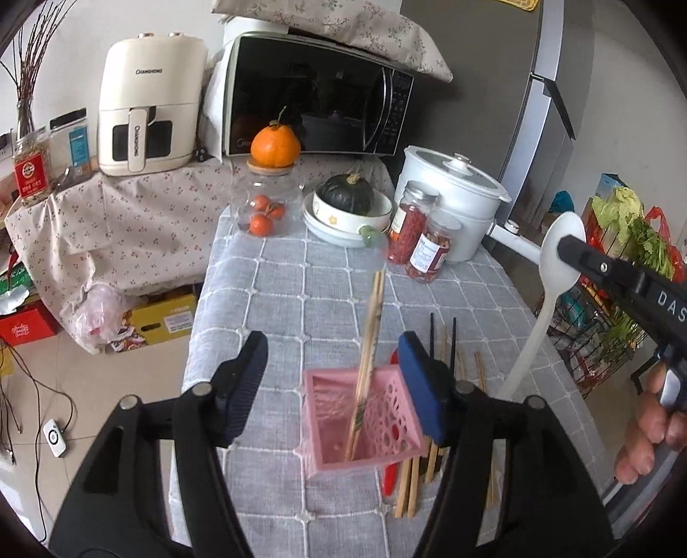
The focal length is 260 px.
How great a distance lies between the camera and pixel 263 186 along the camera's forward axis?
411mm

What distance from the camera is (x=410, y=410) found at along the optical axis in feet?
0.53

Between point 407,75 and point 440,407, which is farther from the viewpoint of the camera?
point 407,75

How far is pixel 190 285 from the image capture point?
0.56 metres

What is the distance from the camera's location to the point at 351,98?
492 mm

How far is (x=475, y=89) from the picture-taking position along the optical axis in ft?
1.76

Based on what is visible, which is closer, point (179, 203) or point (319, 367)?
point (319, 367)

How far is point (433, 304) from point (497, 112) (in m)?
0.57

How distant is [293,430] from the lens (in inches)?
8.74

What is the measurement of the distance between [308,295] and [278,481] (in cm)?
24.8

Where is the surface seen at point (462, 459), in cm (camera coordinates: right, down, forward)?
(3.2, 4.6, 4.7)

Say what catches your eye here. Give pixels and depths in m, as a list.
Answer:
- white pot (455,197): 0.409 m
- white spoon (554,266): 0.133 m
- grey checked tablecloth (274,301): 0.348 m
- pink basket (399,434): 0.166 m
- red utensil (389,480): 0.189 m
- wrapped chopsticks (367,360): 0.170 m

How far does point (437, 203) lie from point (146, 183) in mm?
553

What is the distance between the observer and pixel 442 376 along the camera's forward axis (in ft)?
0.27

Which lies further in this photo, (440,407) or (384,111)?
(384,111)

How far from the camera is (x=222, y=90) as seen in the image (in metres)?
0.37

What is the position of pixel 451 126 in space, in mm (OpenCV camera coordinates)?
(358, -430, 646)

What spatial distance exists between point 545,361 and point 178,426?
1.684 ft
